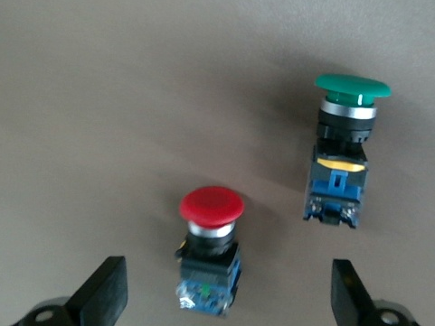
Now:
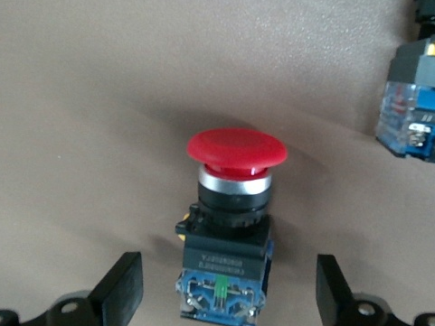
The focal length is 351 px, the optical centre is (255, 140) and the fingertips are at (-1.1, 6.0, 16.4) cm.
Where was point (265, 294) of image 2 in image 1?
[234, 294]
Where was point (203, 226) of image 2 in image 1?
[192, 253]
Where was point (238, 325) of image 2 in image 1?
[216, 315]
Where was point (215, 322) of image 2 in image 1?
[201, 313]
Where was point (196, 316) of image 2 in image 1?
[189, 308]
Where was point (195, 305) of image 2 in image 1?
[189, 301]
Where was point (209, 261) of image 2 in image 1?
[196, 275]
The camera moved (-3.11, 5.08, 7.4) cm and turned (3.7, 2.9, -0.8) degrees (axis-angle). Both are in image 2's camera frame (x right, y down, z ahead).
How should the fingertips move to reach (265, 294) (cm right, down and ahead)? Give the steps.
Match in image 1: (234, 294)
Lens distortion: small
Corrected for the turn = (234, 294) rotated by (-3.7, -2.9, 0.8) degrees = (213, 322)
Shift in x = 213 - 265 = -52 px
Pixels from centre = 213 - 255 = -42 px
Depth = (focal length × move right - pixels from centre × move ahead) / shift = (351 × (-3.11) - (-42) × 7.4) / (-52) = (-1091.61 - (-310.8)) / (-52) = -780.81 / (-52) = 15.0 cm
Right of the camera = (x - centre x) × depth / focal length = (265 - 255) × 15.0 / 351 = 0.4 cm
Down from the camera = (y - centre y) × depth / focal length = (294 - 140) × 15.0 / 351 = 6.6 cm
Offset = (right, down, depth) - fingertips = (0.4, 6.6, 15.0) - (-1.1, 6.0, 16.4) = (1.5, 0.6, -1.4) cm
Between the fingers? yes
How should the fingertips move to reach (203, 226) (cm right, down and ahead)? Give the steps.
Match in image 1: (192, 253)
Lens distortion: small
Corrected for the turn = (192, 253) rotated by (-3.7, -2.9, 0.8) degrees = (170, 279)
Shift in y = 279 - 226 = 53 px
Pixels from centre = 279 - 140 = 139 px
Depth = (focal length × move down - pixels from centre × move ahead) / shift = (351 × 5.08 - 139 × 7.4) / 53 = (1783.08 - 1028.6) / 53 = 754.48 / 53 = 14.2 cm
Right of the camera = (x - centre x) × depth / focal length = (203 - 255) × 14.2 / 351 = -2.1 cm
Down from the camera = (y - centre y) × depth / focal length = (226 - 140) × 14.2 / 351 = 3.5 cm
Offset = (right, down, depth) - fingertips = (-2.1, 3.5, 14.2) - (-1.1, 6.0, 16.4) = (-1.0, -2.5, -2.2) cm
Between the fingers? no
